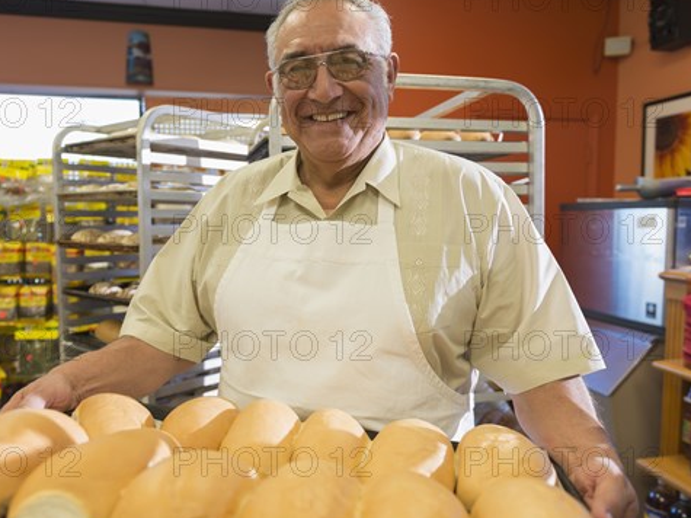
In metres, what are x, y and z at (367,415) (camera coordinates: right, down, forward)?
(0.05, 0.34, 1.26)

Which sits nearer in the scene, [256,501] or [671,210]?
[256,501]

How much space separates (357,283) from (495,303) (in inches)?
12.7

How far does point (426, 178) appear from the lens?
1.43 metres

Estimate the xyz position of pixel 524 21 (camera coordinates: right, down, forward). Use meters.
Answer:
(1.31, -1.74, 4.33)

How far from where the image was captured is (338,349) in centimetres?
129

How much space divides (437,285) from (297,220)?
0.39 metres

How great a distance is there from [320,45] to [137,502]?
1.06 metres

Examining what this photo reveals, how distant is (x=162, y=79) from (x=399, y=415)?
5.33 m

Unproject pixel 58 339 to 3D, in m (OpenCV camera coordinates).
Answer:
(-1.76, 0.49, 3.44)

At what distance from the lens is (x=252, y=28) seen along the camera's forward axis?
592 centimetres

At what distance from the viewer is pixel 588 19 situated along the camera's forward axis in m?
4.46

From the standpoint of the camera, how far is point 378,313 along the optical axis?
4.23 feet

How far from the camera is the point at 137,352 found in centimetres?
142

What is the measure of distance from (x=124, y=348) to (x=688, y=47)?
398cm

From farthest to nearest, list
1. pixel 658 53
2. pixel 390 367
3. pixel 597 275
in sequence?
pixel 658 53, pixel 597 275, pixel 390 367

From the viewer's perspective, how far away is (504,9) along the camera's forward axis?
14.0 ft

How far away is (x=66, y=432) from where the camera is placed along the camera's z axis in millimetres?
739

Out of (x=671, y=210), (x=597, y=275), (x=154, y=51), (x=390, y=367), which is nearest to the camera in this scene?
(x=390, y=367)

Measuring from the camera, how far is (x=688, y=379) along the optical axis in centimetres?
241

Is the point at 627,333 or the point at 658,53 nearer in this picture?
the point at 627,333

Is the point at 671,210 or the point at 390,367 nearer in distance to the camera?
the point at 390,367

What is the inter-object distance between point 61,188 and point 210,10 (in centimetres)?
317
